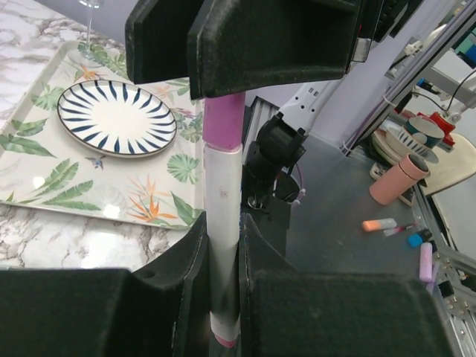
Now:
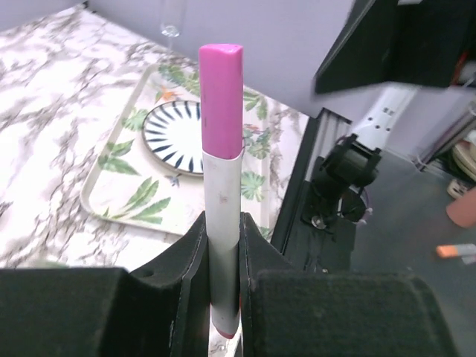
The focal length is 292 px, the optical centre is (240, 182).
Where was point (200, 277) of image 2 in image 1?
on the gripper
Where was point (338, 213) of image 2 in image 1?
[273, 193]
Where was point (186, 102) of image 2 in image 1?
[110, 82]
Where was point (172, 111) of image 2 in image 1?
[94, 90]
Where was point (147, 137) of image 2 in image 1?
[64, 117]
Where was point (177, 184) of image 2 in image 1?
[101, 166]
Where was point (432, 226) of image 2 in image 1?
[358, 204]
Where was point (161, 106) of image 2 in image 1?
[81, 85]
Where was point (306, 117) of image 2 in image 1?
hidden
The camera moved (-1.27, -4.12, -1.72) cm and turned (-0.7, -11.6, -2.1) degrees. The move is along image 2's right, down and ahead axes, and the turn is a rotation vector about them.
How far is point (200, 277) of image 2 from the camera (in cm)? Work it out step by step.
Match in image 1: it moves with the camera, so can't triangulate
Depth by eye ≈ 7.3 cm
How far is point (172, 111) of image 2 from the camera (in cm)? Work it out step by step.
Match in image 1: (94, 90)
Lens distortion: small
Without the rotation = (94, 90) rotated by (0.7, 11.6, 2.1) degrees = (165, 89)
Parallax in y = 89 − 111 = -22 px
Pixels from centre = 89 − 182 = -93 px
Depth = (focal length × move down − pixels from centre × move ahead) ÷ parallax = (292 × (-4.12) − (-93) × (-1.72)) ÷ (-22) = (-1203.04 − 159.96) ÷ (-22) = -1363 ÷ (-22) = 62.0 cm
